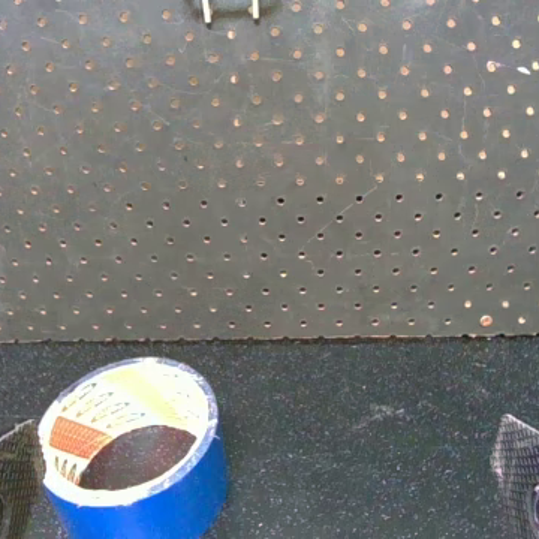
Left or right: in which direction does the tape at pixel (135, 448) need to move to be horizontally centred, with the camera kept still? Right
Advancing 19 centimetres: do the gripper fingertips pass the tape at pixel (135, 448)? Yes
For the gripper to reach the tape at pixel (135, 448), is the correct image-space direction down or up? Down
